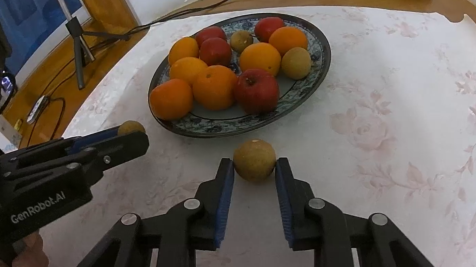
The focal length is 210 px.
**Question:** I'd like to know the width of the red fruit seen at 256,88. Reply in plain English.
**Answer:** 0.030 metres wide.

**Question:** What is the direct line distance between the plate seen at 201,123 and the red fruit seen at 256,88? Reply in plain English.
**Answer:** About 0.055 metres, straight-line.

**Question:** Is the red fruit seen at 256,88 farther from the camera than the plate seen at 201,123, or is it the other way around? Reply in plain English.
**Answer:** The farther one is the plate.

